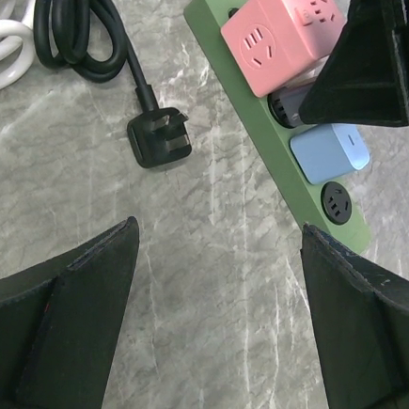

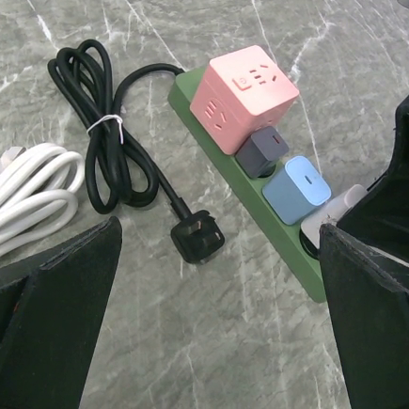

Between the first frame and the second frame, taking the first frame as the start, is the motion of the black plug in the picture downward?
yes

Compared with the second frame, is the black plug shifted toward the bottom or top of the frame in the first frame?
top

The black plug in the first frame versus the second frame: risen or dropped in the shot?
risen

